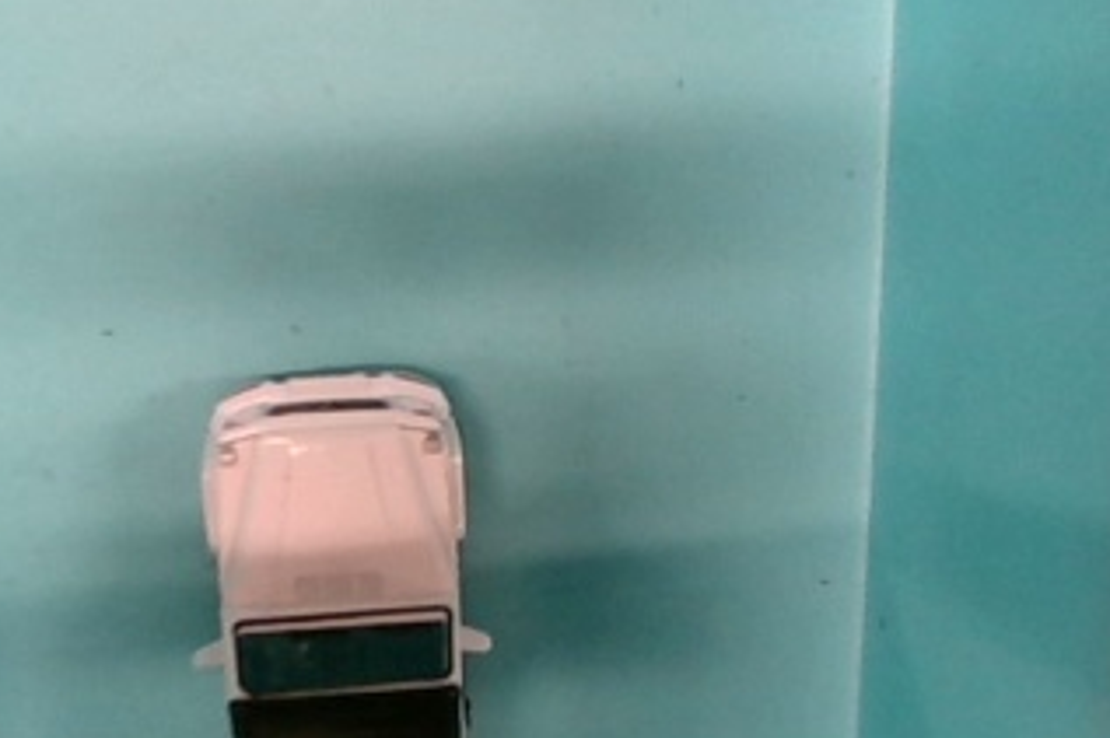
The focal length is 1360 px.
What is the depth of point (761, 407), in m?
0.29
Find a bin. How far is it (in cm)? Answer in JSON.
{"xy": [1041, 218], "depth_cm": 22.4}
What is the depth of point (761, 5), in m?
0.27
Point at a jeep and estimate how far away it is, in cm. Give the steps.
Position in the image: (330, 533)
Opposite edges: (228, 697), (462, 680)
Size in pixels = sqrt((462 - 228)^2 + (697 - 680)^2) = 235 px
Physical size ≈ 4.3 cm
Depth = focal length * physical size / size in pixels = 1360 * 4.3 / 235 = 24.9 cm
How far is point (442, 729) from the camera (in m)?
0.25
